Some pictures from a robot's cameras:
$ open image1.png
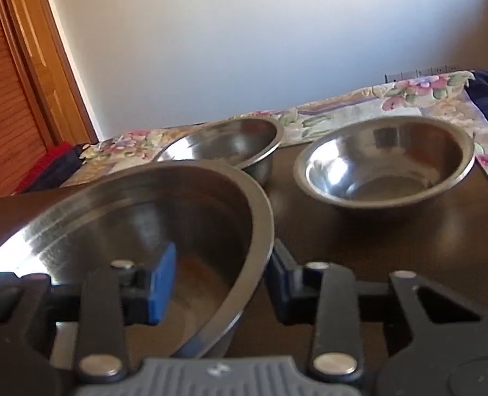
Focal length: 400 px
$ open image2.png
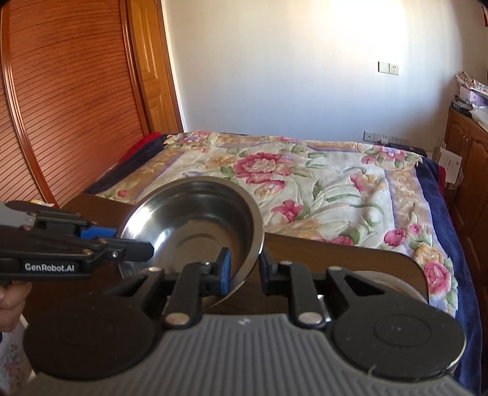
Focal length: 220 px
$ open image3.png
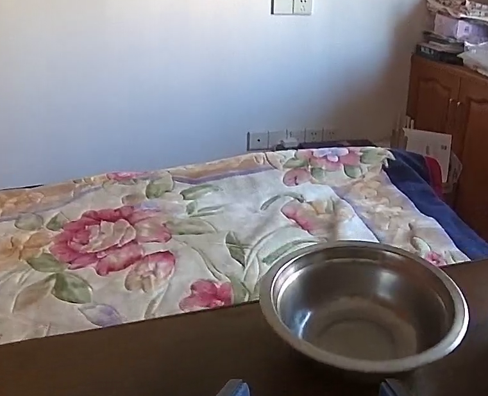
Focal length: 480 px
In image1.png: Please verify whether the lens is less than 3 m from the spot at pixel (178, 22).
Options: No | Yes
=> Yes
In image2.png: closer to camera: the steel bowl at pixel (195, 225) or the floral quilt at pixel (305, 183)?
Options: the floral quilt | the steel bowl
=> the steel bowl
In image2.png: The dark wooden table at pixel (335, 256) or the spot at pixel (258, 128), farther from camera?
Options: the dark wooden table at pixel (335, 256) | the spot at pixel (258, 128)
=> the spot at pixel (258, 128)
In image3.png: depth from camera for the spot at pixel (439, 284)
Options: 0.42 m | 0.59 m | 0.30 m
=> 0.30 m
